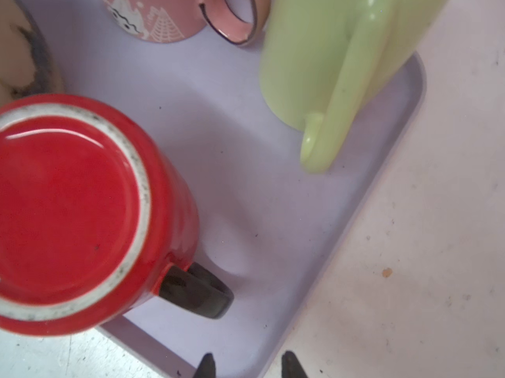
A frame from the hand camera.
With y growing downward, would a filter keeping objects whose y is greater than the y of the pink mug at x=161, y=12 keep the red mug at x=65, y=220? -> yes
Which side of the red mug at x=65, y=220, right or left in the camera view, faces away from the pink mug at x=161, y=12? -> left
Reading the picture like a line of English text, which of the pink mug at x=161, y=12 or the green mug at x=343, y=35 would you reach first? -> the pink mug
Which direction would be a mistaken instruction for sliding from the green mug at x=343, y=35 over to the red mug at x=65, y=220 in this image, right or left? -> right
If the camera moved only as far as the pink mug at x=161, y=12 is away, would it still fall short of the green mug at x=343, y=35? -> no
